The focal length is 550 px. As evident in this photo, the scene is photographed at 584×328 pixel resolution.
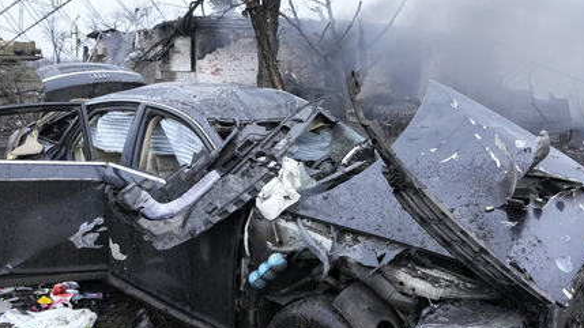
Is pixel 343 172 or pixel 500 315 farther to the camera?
pixel 343 172

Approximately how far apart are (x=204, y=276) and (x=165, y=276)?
1.26 ft

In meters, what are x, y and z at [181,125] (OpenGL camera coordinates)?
(-0.75, 0.27, -3.78)

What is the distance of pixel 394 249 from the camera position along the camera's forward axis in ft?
8.40

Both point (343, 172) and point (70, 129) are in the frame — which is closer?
point (343, 172)

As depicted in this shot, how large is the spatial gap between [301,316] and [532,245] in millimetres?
1140

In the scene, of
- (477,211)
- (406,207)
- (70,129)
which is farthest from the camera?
(70,129)

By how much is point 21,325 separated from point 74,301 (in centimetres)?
41

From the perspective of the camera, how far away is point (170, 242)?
318 cm

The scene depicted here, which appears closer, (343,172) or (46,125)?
(343,172)

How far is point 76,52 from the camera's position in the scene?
24.3 meters

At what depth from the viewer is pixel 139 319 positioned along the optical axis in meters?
4.05

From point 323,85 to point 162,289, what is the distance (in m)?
15.4

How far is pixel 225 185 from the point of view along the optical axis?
309 centimetres

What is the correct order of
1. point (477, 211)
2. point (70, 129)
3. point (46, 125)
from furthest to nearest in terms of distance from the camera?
1. point (46, 125)
2. point (70, 129)
3. point (477, 211)

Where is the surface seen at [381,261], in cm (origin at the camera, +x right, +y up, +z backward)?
(41, -44, -255)

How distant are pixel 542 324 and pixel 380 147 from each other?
41.8 inches

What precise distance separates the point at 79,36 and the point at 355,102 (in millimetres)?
23547

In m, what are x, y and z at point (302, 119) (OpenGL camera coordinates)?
(0.07, 0.30, -3.58)

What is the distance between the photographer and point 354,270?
2.62 meters

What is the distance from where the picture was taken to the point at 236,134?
11.1ft

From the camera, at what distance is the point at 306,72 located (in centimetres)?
1863

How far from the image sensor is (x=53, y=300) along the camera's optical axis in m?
4.34
